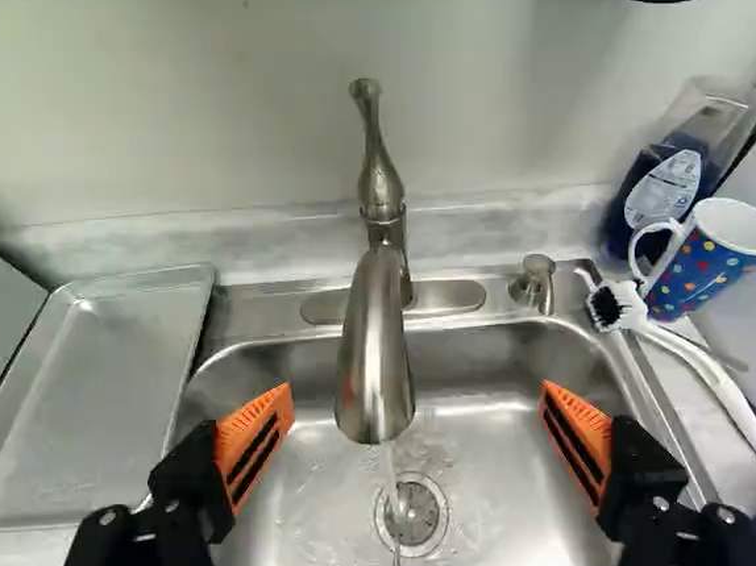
[request] Which way do you tap the faucet at (376,403), left or right in this view, to close the gap between it and the white-handled brush at (615,304)?
(A) left
(B) right
[reply] (B) right
[request] Suppose the bottle at (677,171) and the faucet at (376,403) swapped spots. In the image, which side of the bottle at (677,171) would the faucet at (376,403) then be on: left or right?
(A) right
(B) left
[reply] (A) right
[request] Scanning the photo from top to bottom, which of the blue spotted mug at (726,237) or the faucet at (376,403) would you reach first?
(A) the blue spotted mug
(B) the faucet
[reply] (A) the blue spotted mug
[request] Moving at the same steady speed straight from the camera, which could the gripper reach last, the blue spotted mug at (726,237) or the faucet at (376,403)?
(A) the faucet
(B) the blue spotted mug
[reply] (B) the blue spotted mug
[request] If a grayscale depth render shows close things white and distant things black, which would be blacker, the white-handled brush at (615,304) or the faucet at (376,403)?
(A) the white-handled brush
(B) the faucet
[reply] (A) the white-handled brush
